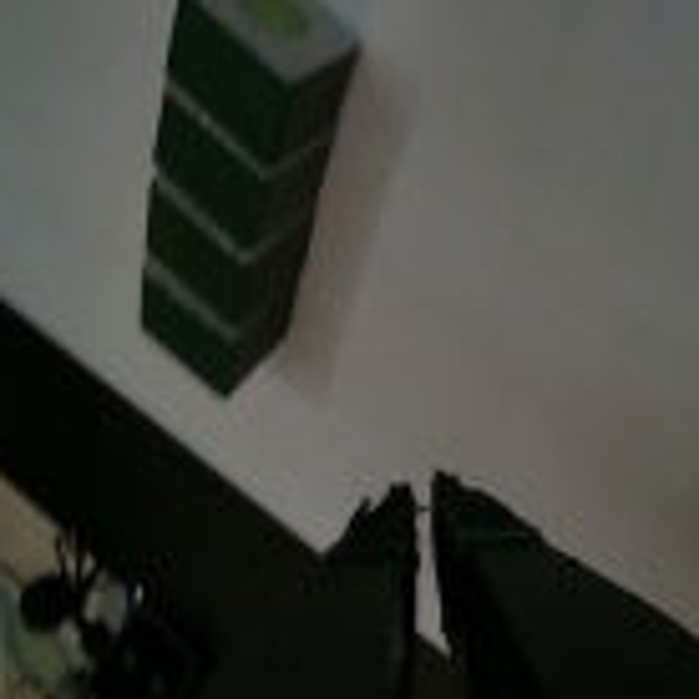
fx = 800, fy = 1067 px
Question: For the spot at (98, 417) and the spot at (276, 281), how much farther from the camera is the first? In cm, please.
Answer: 12.8 cm

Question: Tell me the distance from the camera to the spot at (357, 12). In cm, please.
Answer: 22.6 cm

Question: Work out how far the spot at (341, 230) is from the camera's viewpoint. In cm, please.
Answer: 25.5 cm

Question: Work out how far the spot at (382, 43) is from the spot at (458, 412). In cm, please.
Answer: 8.7 cm

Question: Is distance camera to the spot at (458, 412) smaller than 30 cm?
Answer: Yes

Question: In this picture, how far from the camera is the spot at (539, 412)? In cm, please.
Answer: 23.5 cm

